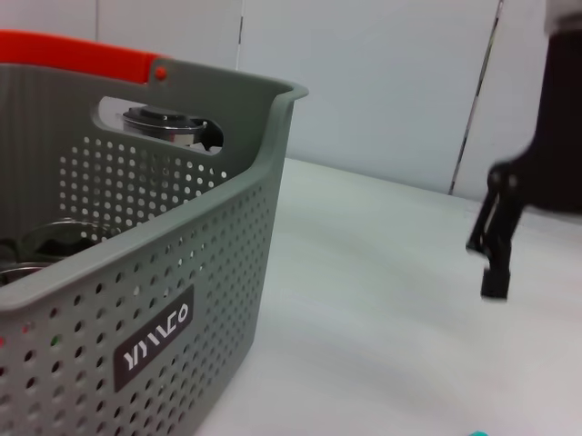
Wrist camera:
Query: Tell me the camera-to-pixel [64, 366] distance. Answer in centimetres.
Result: Estimated at 19 cm.
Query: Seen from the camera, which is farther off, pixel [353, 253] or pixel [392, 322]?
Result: I'd go with pixel [353, 253].
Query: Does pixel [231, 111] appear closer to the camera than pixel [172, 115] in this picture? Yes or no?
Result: Yes.
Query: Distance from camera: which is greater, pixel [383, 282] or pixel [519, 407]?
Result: The more distant is pixel [383, 282].
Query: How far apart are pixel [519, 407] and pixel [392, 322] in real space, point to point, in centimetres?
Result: Estimated: 12 cm.
